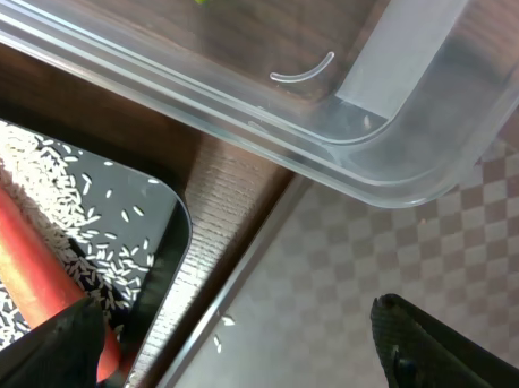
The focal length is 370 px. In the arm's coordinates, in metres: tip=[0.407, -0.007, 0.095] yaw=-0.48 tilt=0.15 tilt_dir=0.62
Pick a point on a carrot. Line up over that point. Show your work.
Carrot: pixel (44, 291)
Where the gripper would land: (225, 186)
Gap right in the image ≈ -0.091 m
Gap up in the image ≈ -0.046 m
Image right, in the arm's axes = (cos(yaw), sin(yaw)) = (cos(-0.48), sin(-0.48)) = (0.887, -0.462)
Image up, in the arm's axes = (-sin(yaw), cos(yaw)) = (0.462, 0.887)
Move = gap right * image right + gap up * image up = -0.091 * (0.887, -0.462) + (-0.046) * (0.462, 0.887) = (-0.102, 0.001) m
New position = tip + move = (0.407, -0.007) + (-0.102, 0.001) = (0.305, -0.006) m
Distance to move = sqrt((-0.102)^2 + 0.001^2) = 0.102 m
Lined up before moving (within 0.02 m)? 0.102 >= 0.02, so no
